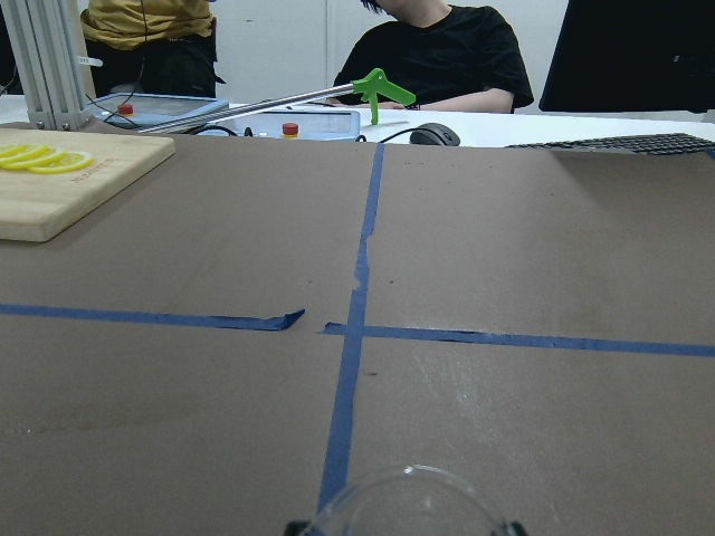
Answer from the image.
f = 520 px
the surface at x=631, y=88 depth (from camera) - 0.69 m
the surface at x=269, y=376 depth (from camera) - 0.26 m
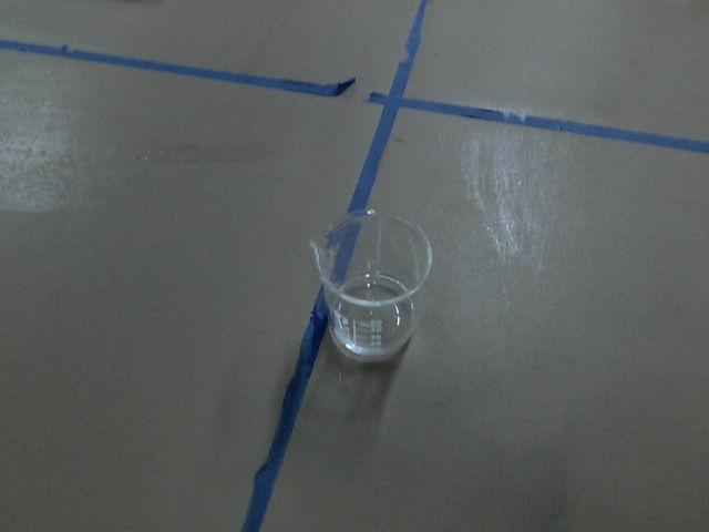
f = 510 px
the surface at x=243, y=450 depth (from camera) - 0.23 m
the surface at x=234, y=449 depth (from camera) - 0.23 m
